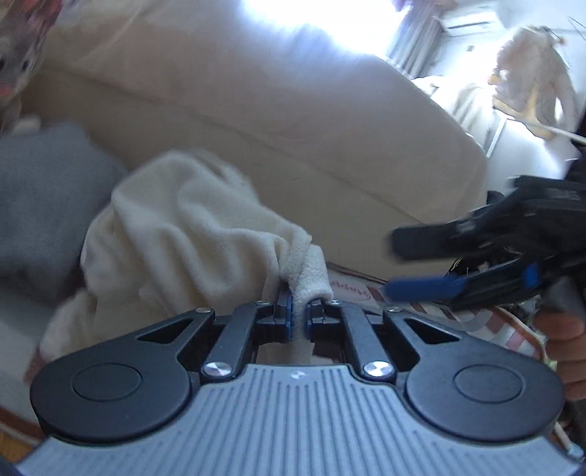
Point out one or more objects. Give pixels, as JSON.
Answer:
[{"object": "cloth", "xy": [190, 234]}, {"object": "sofa", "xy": [293, 121]}, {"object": "grey cushion", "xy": [48, 205]}]

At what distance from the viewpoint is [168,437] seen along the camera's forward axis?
38mm

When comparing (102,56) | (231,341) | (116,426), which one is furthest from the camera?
(102,56)

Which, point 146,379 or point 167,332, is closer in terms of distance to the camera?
point 146,379

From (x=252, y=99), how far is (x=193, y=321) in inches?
20.72

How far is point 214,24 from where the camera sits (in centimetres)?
41.4

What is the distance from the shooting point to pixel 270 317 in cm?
11.0

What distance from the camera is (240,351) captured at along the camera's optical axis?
7.1 centimetres

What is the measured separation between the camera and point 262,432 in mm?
43

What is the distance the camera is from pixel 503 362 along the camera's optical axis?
0.179 feet

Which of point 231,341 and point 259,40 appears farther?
point 259,40

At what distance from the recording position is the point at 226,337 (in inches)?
3.12

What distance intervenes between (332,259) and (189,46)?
0.610m

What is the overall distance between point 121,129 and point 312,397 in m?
0.591

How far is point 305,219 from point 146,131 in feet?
1.343

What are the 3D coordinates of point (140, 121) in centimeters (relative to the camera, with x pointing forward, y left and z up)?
(44.8, 31.9, 24.0)

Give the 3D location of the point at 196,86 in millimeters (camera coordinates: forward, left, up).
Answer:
(459, 204, 308)

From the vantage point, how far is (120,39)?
0.359m
